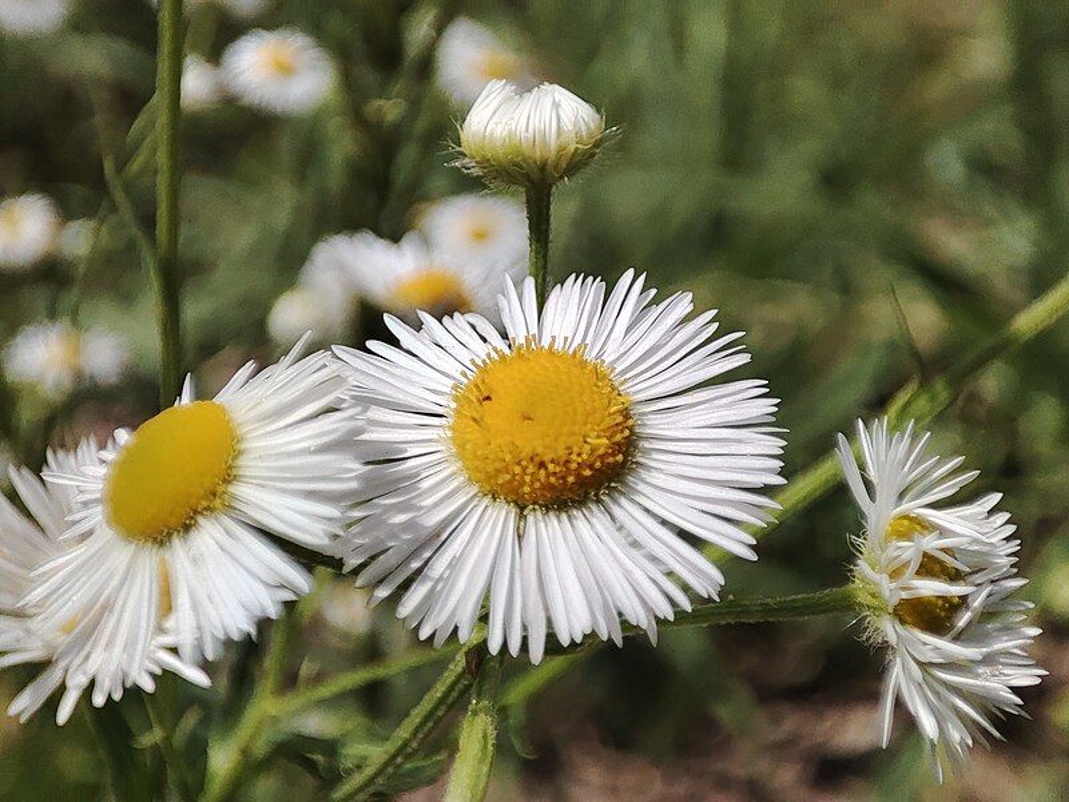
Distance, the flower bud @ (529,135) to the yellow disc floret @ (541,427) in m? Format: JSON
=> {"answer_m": 0.014}
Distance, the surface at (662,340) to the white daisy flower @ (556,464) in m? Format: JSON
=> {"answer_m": 0.008}
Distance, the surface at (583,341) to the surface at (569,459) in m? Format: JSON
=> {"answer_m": 0.008}
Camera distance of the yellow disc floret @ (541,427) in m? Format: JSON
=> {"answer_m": 0.064}
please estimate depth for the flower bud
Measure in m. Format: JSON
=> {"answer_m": 0.070}
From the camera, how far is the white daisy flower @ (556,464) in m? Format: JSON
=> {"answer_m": 0.064}
